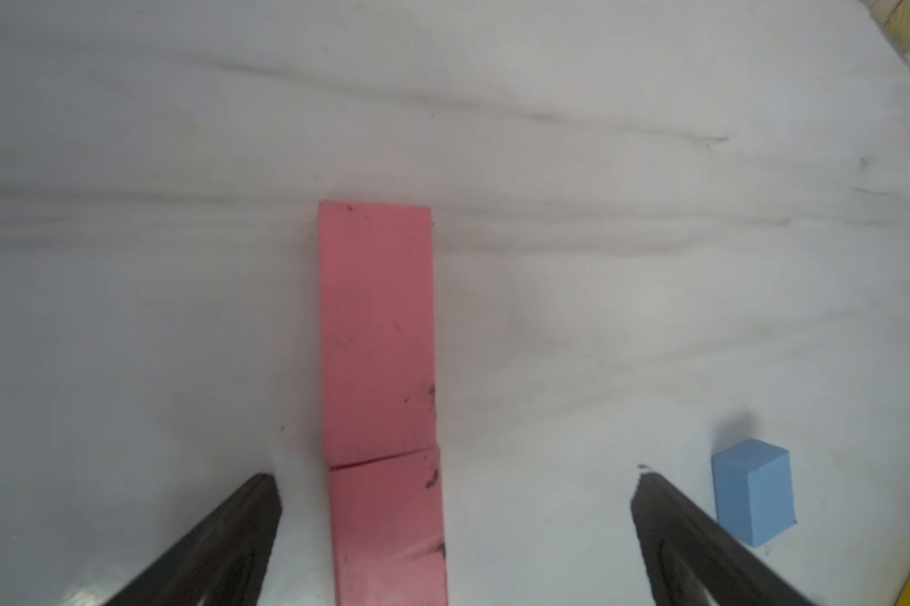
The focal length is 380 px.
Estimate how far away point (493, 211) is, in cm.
12.2
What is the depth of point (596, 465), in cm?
13.8
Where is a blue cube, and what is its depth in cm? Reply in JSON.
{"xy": [752, 494], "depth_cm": 15.0}
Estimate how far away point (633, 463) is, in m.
0.145
